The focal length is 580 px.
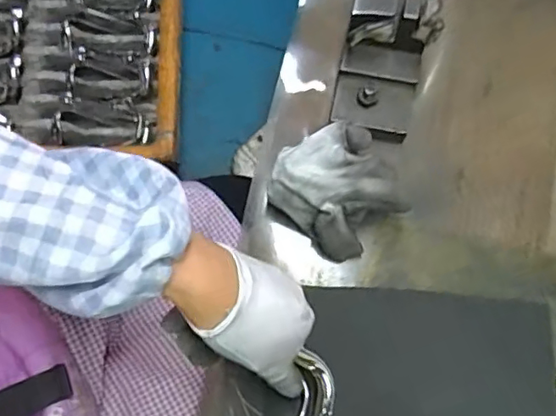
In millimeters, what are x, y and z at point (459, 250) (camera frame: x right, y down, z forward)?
(142, 33, 463)

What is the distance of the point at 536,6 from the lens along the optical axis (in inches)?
21.01

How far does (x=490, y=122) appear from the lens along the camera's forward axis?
48.8 centimetres

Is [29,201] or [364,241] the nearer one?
[29,201]

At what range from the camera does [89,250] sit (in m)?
0.315

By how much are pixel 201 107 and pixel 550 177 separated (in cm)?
103.2

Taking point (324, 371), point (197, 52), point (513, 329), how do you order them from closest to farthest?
1. point (324, 371)
2. point (513, 329)
3. point (197, 52)

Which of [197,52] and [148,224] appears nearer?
[148,224]

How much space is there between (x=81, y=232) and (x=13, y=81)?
0.543m

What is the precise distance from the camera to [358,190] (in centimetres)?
40.4

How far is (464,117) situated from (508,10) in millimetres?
118

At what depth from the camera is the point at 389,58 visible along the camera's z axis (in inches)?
18.78

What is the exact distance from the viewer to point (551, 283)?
1.505 ft

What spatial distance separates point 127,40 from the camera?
795mm

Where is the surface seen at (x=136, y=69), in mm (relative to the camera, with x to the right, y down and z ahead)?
(-193, -187, 788)

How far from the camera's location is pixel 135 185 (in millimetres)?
349

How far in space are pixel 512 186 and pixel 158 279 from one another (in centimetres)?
30.9

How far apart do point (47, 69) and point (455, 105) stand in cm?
53.2

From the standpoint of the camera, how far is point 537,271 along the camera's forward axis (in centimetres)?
46.1

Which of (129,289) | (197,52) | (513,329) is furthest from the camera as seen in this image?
(197,52)

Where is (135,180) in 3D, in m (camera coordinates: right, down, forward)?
(-0.087, -0.017, 0.349)

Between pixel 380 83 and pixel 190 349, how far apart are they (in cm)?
25.4

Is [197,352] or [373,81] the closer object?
[197,352]
